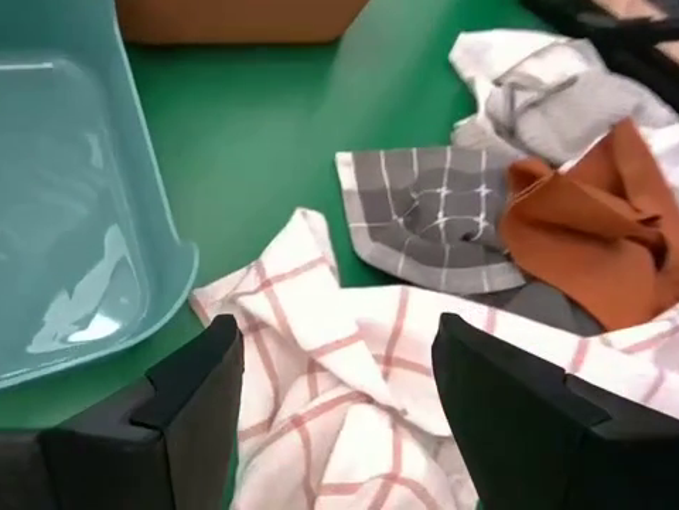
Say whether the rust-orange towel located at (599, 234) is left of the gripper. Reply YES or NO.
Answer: NO
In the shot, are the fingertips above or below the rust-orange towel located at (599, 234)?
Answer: below
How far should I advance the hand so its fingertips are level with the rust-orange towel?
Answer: 237 millimeters
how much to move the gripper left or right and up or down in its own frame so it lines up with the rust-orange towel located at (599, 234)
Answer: 222 millimeters to the right, 45 millimeters down
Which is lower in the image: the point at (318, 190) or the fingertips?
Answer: the fingertips
